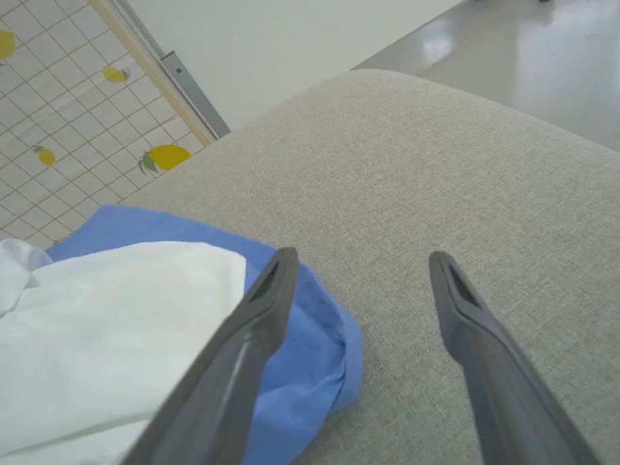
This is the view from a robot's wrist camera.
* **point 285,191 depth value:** 0.276 m
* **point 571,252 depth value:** 0.159 m
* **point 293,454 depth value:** 0.135 m
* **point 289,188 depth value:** 0.276 m
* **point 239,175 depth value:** 0.320 m
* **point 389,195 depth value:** 0.231 m
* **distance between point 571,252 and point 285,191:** 0.201 m
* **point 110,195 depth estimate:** 0.873 m
